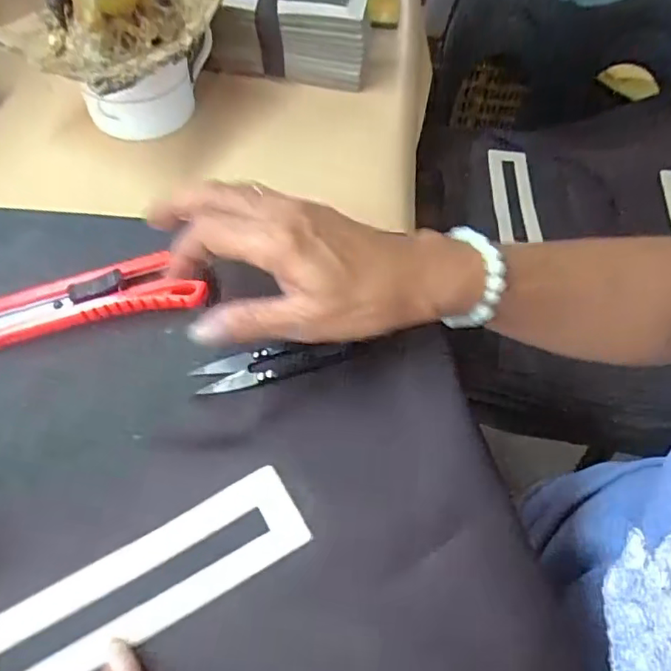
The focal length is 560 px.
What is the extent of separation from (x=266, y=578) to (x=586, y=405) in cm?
36.6

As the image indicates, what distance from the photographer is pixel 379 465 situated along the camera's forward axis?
0.272 m

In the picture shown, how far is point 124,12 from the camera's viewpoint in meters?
0.412

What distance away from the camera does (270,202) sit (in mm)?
277

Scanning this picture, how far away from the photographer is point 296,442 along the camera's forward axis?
28.1cm

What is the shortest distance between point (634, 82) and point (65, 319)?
0.835 metres

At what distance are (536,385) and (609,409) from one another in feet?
0.226

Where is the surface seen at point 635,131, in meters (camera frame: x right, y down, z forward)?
(0.359, -0.236, 0.696)

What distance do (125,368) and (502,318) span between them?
0.688 ft

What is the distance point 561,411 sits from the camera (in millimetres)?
506

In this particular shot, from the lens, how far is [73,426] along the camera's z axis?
0.979ft

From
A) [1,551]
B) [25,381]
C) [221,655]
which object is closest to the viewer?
[221,655]

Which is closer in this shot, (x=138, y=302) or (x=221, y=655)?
(x=221, y=655)

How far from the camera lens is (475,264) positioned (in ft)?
0.951

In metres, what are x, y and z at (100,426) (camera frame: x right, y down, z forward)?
(-0.125, 0.051, 0.299)

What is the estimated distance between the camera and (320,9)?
0.472 meters

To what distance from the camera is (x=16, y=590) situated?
0.248 m

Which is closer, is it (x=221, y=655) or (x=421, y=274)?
(x=221, y=655)

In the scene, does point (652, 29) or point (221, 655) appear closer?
point (221, 655)

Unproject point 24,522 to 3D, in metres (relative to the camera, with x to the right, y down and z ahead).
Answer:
(-0.148, 0.091, 0.264)

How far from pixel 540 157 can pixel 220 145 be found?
371mm

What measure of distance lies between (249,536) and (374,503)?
61 millimetres

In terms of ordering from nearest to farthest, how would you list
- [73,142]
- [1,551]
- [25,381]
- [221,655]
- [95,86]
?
[221,655], [1,551], [25,381], [95,86], [73,142]
